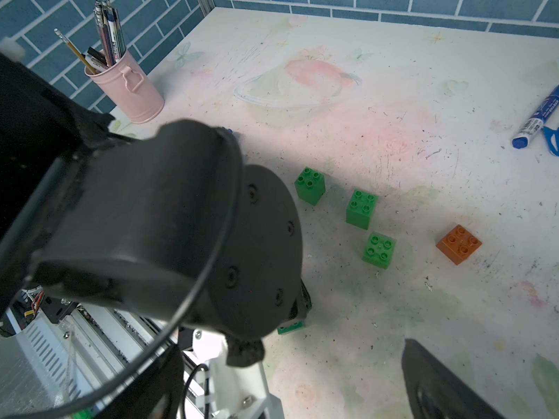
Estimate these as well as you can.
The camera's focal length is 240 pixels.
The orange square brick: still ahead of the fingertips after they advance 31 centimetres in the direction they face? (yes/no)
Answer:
no
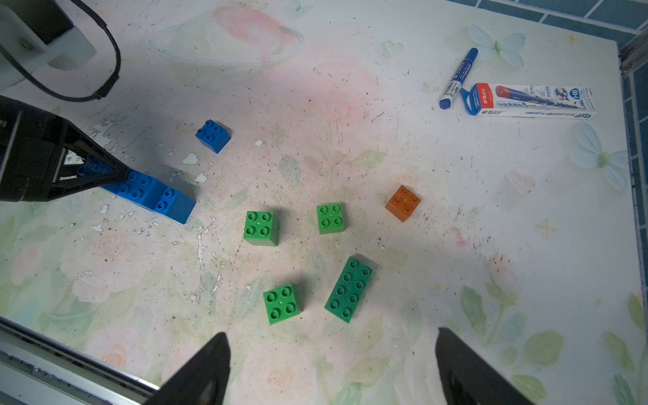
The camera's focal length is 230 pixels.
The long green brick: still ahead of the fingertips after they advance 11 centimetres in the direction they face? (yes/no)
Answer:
yes
